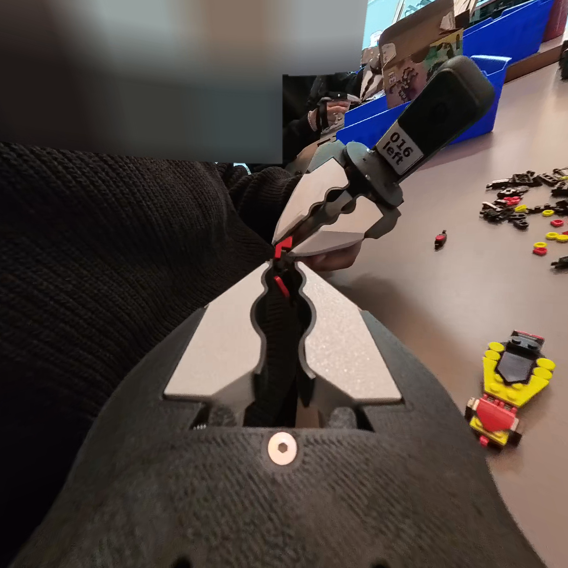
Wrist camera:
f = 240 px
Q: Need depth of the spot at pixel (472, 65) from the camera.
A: 6.2 inches
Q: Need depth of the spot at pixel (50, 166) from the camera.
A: 4.5 inches
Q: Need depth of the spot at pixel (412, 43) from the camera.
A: 19.6 inches
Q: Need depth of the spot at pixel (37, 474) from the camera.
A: 4.9 inches
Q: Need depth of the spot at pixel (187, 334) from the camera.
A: 3.2 inches
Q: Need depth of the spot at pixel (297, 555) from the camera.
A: 1.5 inches
